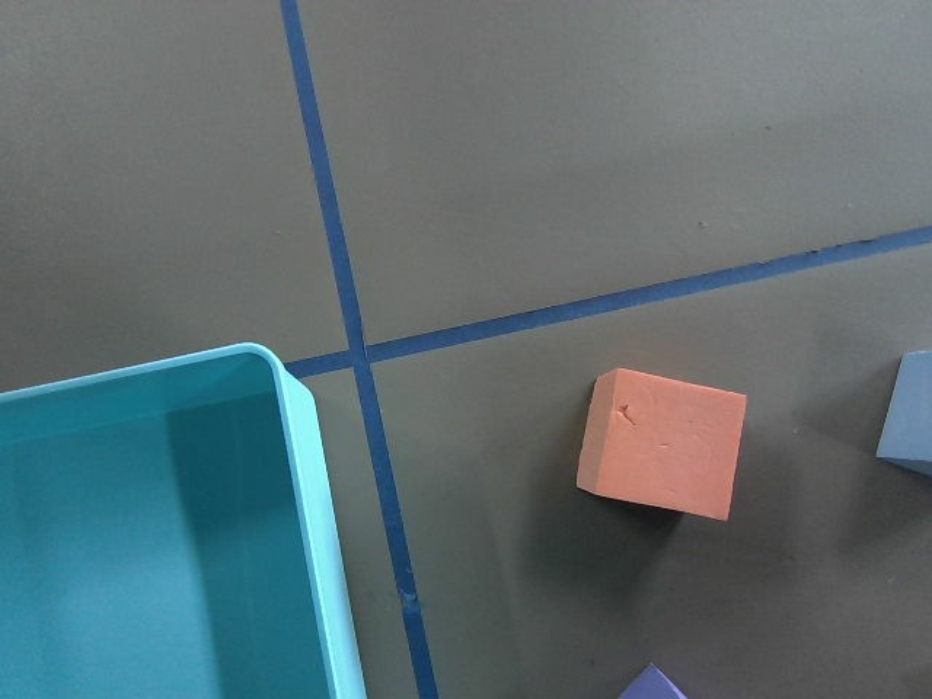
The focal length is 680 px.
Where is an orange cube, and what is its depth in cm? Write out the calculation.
Location: (661, 440)
Opposite edges: (650, 504), (675, 381)
Size in pixels = √((675 - 650)² + (504 - 381)²) = 126 px
Physical size ≈ 5.9 cm
Distance = focal length × physical size / size in pixels = 680 × 5.9 / 126 = 31.8 cm
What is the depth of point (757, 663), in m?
0.36
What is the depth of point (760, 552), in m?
0.37
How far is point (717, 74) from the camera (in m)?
0.40
